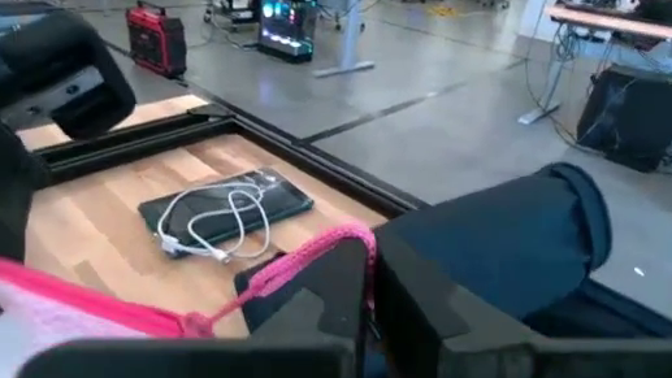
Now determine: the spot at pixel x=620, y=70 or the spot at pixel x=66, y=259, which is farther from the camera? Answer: spot at pixel x=620, y=70
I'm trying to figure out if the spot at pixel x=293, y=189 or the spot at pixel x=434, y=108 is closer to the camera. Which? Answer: spot at pixel x=293, y=189
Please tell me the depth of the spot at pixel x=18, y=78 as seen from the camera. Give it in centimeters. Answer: 19.5
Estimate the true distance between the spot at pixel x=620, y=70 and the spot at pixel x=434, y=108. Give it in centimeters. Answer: 105.9
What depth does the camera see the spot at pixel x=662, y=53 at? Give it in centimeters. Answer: 233.6
